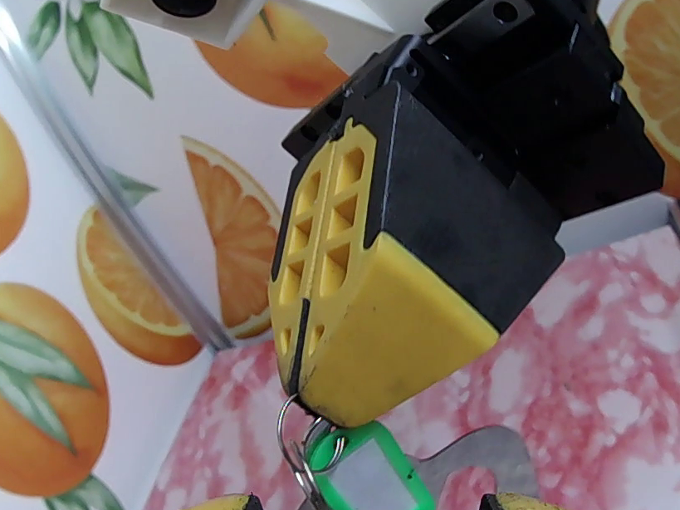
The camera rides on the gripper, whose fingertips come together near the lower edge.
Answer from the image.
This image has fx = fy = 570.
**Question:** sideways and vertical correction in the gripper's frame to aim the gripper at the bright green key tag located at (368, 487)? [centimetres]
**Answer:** right: 0.6, down: 2.1

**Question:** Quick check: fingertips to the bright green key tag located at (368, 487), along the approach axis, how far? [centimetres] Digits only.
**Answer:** 1.9

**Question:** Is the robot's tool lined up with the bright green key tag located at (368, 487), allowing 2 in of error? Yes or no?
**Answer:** yes

